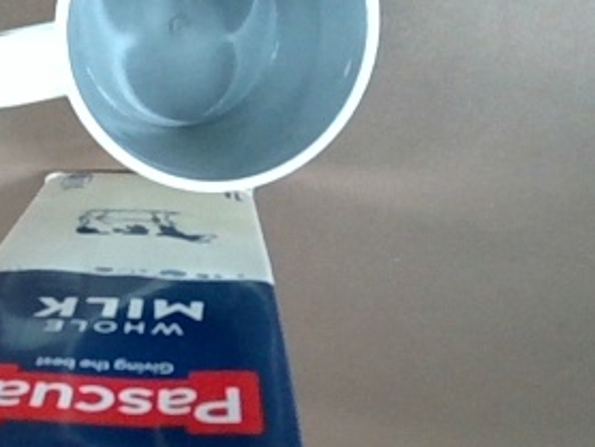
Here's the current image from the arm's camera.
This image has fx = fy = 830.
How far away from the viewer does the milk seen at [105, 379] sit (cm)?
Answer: 14.3 cm
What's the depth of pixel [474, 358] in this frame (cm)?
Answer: 36.7 cm
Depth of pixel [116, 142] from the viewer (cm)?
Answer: 21.2 cm
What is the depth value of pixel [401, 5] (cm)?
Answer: 32.1 cm
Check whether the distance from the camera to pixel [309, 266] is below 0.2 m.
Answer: No
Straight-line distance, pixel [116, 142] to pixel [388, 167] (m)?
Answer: 0.148 m
